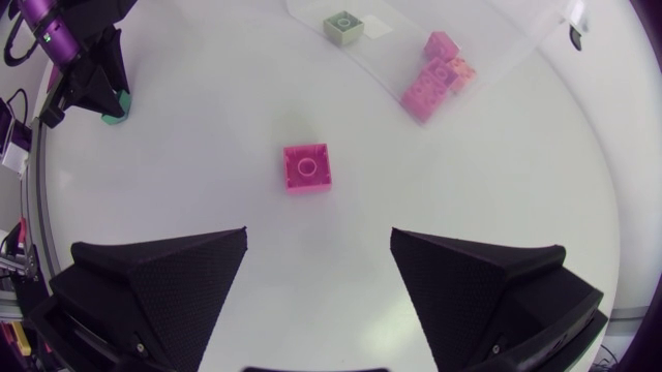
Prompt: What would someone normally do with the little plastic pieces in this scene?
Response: They are normally snapped together to build things as a toy.

Prompt: Where along the depth axis is the spot at pixel (x=519, y=175), counting from the camera?
Response: 195 millimeters

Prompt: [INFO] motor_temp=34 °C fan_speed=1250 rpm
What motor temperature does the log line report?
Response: The log line reports a motor temperature of 34 °C.

Prompt: Hey, which is nearer the camera, the spot at pixel (x=337, y=217) or the pale brick at (x=341, y=26)?
Response: the spot at pixel (x=337, y=217)

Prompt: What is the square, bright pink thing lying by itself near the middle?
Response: It looks like a toy building brick lying with its hollow underside up.

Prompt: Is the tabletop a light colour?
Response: Yes, it is.

Prompt: What's the range from the camera to the spot at pixel (x=434, y=340)?
Response: 60 millimeters

